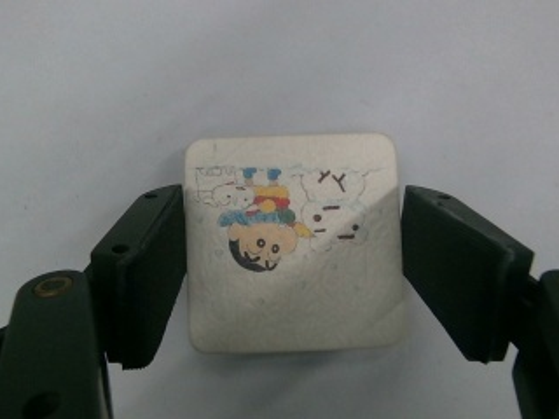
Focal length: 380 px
How far does the camera sit from the spot at <282, 145>?
1: 31 mm
2: 54 mm
3: 93 mm
Answer:
3
Measure the spot at <75, 288> to the spot at <193, 65>, straight line.
1: 167 mm
2: 36 mm
3: 78 mm
4: 17 mm
Answer:
3
Depth to the spot at <222, 231>, please.
1: 303 mm
2: 91 mm
3: 552 mm
4: 166 mm
Answer:
2
What is the distance between the camera and the spot at <444, 205>?
1: 83 mm
2: 23 mm
3: 157 mm
4: 44 mm
Answer:
1
How long would a straight line from the spot at <435, 250> to the spot at <282, 145> be?
1: 25 mm
2: 43 mm
Answer:
2
How far is the spot at <444, 205> from the spot at <222, 231>?
1: 50 mm
2: 10 mm
3: 17 mm
4: 29 mm
Answer:
1
What's the camera's distance to the spot at <193, 65>?
1: 252 mm
2: 53 mm
3: 550 mm
4: 115 mm
Answer:
4
Is the spot at <75, 288> or the spot at <435, 250> the nearer one?
1: the spot at <75, 288>
2: the spot at <435, 250>
Answer:
1
